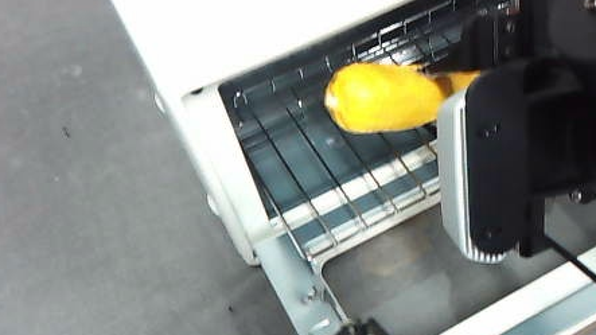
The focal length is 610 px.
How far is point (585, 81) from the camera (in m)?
0.218
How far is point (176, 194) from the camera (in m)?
0.516
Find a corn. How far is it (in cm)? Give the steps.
Location: (385, 97)
Endpoints: (402, 65), (402, 131)
Size in pixels = 131 − 65 = 66 px
Real size ≈ 3.5 cm
Distance from the camera = focal length × real size ÷ size in pixels = 610 × 3.5 ÷ 66 = 32.3 cm
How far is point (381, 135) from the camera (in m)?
0.448
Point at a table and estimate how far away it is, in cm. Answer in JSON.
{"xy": [84, 230], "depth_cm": 50.4}
